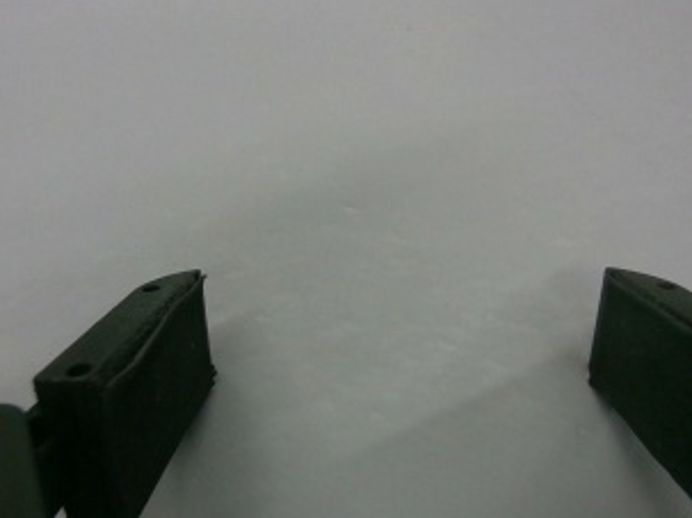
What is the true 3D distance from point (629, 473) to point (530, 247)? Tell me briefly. The distance is about 0.051 metres.
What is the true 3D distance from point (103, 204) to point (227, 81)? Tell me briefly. The distance is about 0.050 metres.
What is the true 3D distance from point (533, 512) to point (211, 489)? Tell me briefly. The distance is about 0.058 metres.
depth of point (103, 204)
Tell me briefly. It's roughly 0.124 metres from the lens.
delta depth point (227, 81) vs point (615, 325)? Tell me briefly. Close to 0.066 metres.
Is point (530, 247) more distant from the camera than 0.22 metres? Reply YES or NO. NO
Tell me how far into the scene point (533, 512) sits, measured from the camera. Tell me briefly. Point (533, 512) sits about 0.087 metres away.
